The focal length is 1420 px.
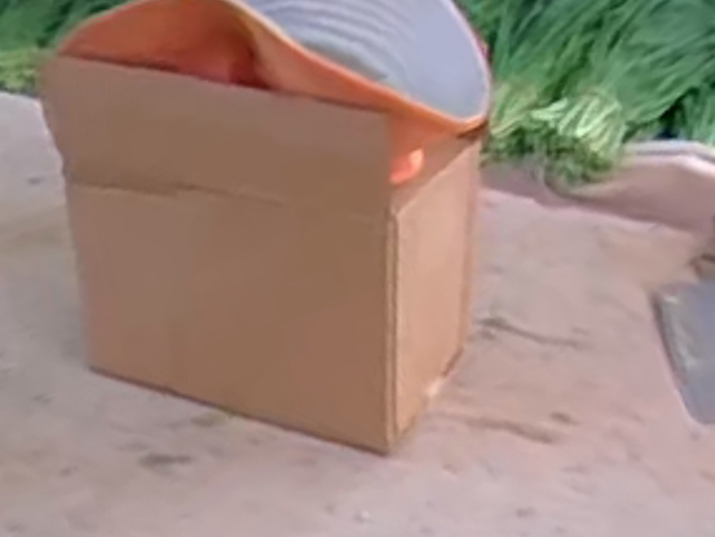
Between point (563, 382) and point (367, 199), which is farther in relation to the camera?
point (563, 382)

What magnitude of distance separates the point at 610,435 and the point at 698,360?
10.4 cm

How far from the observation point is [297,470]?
2.782ft

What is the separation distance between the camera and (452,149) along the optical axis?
2.819 ft

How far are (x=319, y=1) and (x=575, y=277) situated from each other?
310mm

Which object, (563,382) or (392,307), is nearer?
(392,307)

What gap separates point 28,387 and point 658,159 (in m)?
0.887

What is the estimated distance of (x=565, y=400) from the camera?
90.3cm

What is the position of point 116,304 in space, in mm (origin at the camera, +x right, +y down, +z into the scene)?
(-147, 22, 884)

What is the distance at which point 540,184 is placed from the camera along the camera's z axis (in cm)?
166.8

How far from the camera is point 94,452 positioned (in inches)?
33.85

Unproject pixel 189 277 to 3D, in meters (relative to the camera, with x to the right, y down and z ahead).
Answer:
(-0.099, 0.005, 0.854)

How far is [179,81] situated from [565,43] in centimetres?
99.9

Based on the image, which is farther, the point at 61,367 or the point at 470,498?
the point at 61,367

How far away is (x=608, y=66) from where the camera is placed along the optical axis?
169.2 centimetres

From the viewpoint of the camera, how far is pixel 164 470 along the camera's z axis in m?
0.848

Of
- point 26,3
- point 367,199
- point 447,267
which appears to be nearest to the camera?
point 367,199

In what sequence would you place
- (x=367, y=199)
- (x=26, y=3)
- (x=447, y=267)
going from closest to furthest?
1. (x=367, y=199)
2. (x=447, y=267)
3. (x=26, y=3)

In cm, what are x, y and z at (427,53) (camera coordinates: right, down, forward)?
(4.0, -12.1, 80.4)

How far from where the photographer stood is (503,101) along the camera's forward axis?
1703mm

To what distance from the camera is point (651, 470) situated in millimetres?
839

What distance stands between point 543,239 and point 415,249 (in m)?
0.309

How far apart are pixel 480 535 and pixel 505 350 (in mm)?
200
